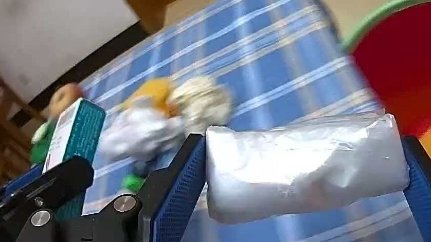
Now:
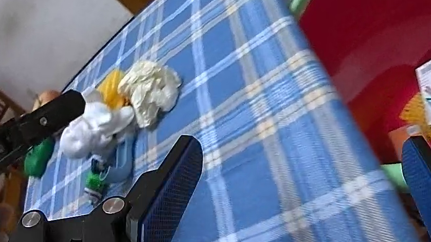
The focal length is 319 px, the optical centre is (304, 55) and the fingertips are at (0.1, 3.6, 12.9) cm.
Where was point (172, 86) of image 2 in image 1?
[229, 104]
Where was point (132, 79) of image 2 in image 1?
[190, 93]
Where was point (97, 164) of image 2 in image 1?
[135, 167]
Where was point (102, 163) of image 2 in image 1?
[141, 166]
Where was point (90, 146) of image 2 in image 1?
[134, 150]
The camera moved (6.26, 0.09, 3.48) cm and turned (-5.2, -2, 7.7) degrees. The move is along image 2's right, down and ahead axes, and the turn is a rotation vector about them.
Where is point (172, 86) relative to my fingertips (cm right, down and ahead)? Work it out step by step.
Same point in image 1: (229, 104)
Lens distortion: too large to triangulate
Estimated depth ≈ 27.0 cm
Right of the camera ≈ -12.0 cm
Down from the camera ≈ 2.8 cm
From the fingertips = (right, down, depth) − fingertips = (-12.0, 2.8, 27.0) − (0.1, 3.6, 12.9) = (-12.1, -0.8, 14.1) cm
Between the fingers? no
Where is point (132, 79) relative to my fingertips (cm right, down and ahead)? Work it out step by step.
Same point in image 1: (190, 93)
Lens distortion: too large to triangulate
Estimated depth ≈ 25.5 cm
Right of the camera ≈ -15.4 cm
Down from the camera ≈ 2.1 cm
From the fingertips = (right, down, depth) − fingertips = (-15.4, 2.1, 25.5) − (0.1, 3.6, 12.9) = (-15.5, -1.5, 12.6) cm
Between the fingers? no
